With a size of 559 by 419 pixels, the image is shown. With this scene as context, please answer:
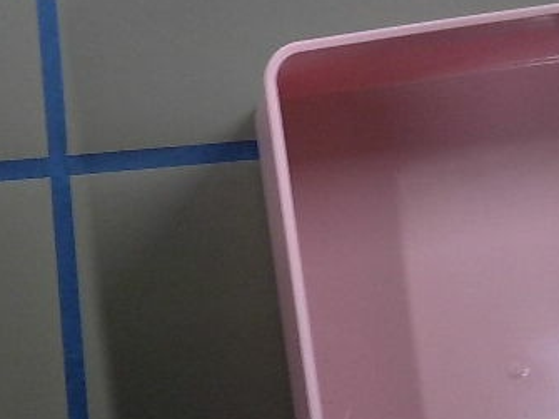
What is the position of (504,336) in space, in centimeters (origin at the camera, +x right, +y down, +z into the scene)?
(11.4, 6.4, 41.5)

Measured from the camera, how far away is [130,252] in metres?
0.387

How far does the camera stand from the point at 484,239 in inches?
16.25

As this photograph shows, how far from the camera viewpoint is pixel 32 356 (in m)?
0.379

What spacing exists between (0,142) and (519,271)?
27.2 centimetres

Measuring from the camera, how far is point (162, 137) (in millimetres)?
389

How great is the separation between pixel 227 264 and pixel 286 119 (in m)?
0.080

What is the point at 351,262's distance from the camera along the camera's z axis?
1.317ft

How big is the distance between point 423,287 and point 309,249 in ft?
0.201

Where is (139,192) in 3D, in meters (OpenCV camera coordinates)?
(-0.071, -0.008, 0.387)

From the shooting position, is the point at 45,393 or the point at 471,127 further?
the point at 471,127

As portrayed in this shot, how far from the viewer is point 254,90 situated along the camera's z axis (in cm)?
39.6

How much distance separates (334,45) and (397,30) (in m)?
0.024

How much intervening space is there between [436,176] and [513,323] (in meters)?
0.085

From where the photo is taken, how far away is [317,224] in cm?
39.8

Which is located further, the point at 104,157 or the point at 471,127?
the point at 471,127

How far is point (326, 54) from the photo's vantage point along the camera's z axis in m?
0.309

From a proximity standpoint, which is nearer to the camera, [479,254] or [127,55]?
[127,55]

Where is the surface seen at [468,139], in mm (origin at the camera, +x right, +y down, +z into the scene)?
(97, -36, 412)

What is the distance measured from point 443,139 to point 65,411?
0.772 feet

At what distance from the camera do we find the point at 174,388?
392 millimetres
